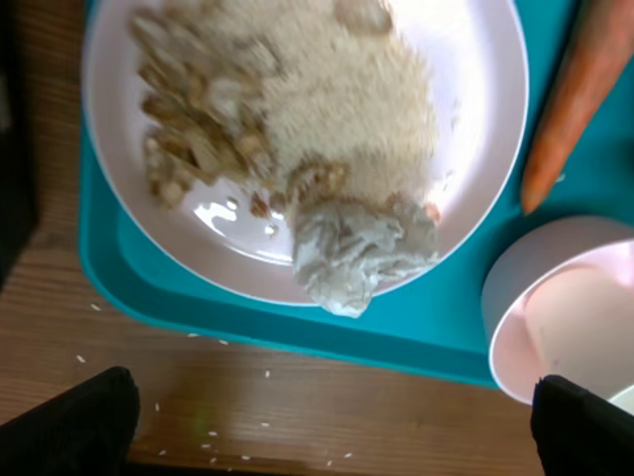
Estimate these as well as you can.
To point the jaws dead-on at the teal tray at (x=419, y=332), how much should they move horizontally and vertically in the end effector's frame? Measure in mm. 54 mm right / 107 mm down
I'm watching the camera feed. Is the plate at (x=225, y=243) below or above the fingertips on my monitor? above
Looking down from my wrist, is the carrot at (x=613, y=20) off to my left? no
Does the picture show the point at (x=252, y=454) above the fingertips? no
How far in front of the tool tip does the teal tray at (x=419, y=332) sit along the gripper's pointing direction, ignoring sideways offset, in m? approx. 0.156 m
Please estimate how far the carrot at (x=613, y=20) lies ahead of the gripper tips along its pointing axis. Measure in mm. approx. 118 mm
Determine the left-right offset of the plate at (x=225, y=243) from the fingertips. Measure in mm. 59 mm left
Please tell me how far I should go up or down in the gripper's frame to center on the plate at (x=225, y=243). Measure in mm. 31 mm down
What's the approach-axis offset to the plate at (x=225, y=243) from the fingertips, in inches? approx. 5.2 in
